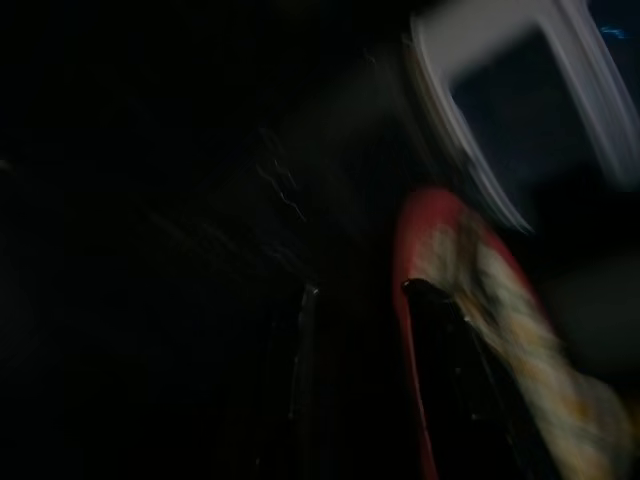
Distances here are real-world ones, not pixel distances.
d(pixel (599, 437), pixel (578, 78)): 28 centimetres
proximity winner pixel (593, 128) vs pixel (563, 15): pixel (563, 15)
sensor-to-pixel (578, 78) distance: 34 centimetres
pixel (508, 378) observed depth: 7 centimetres
